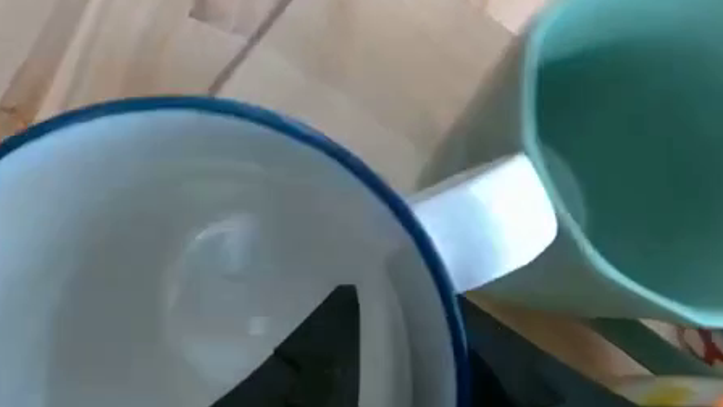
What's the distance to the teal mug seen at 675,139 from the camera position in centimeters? 17.2 cm
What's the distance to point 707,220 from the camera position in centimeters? 15.8 cm
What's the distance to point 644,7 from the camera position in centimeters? 14.6 cm
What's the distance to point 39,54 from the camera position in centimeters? 23.1 cm
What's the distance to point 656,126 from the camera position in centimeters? 17.7 cm
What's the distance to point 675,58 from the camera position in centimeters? 15.8 cm
